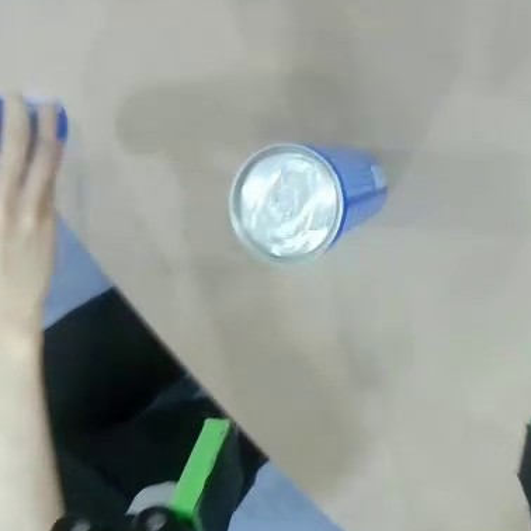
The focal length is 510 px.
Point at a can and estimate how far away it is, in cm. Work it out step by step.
Pixel: (298, 194)
Endpoints: (307, 145), (307, 260)
Apparent size = 260 - 145 = 115 px
Physical size ≈ 5.0 cm
Depth = focal length · physical size / apparent size = 510 · 5.0 / 115 = 22.2 cm
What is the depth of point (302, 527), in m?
1.503
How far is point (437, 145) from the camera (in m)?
0.318
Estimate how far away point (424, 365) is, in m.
0.355
